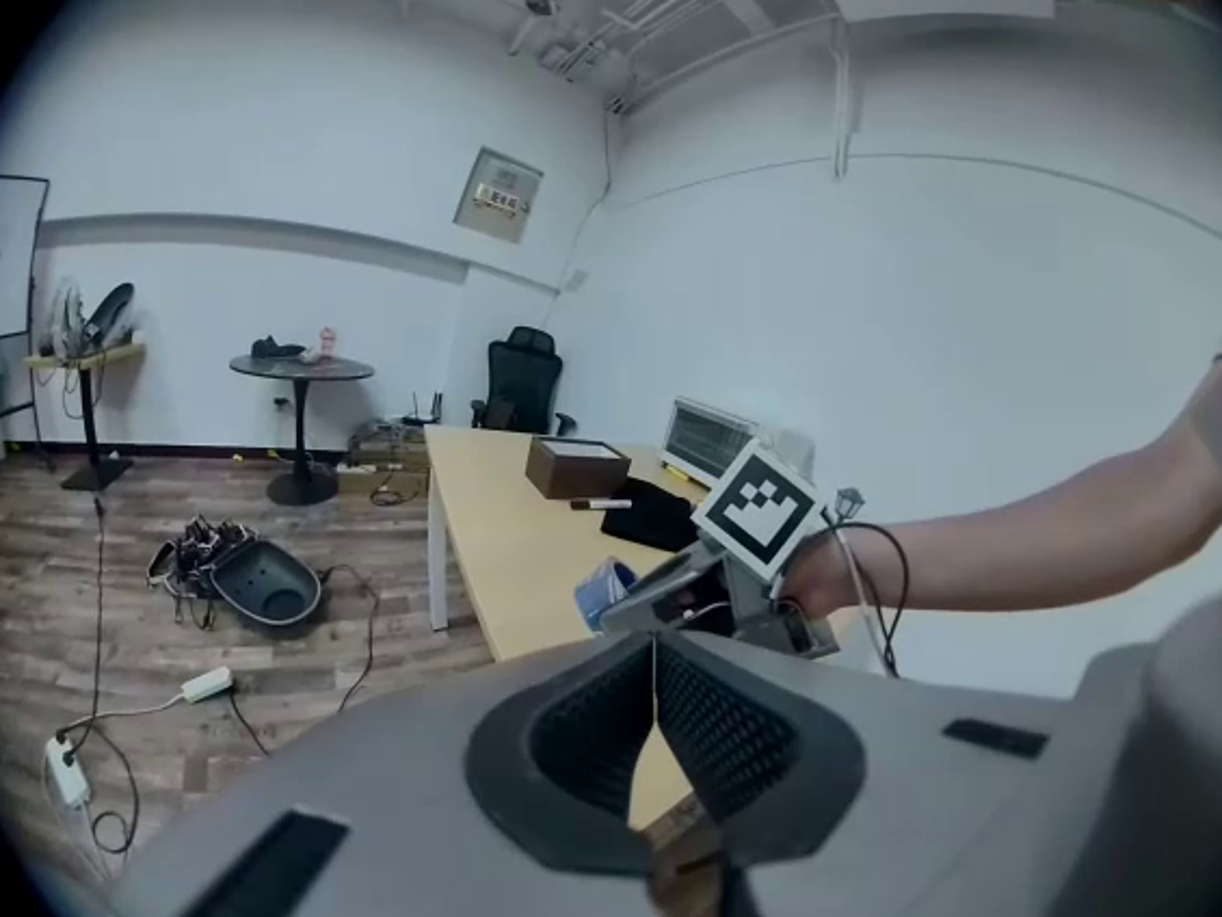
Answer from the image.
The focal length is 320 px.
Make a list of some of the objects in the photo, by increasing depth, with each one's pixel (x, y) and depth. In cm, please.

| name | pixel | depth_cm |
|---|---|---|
| blue cup | [613, 580] | 28.1 |
| brown wooden box | [561, 468] | 63.8 |
| black cloth | [656, 517] | 68.5 |
| black office chair | [524, 368] | 208.0 |

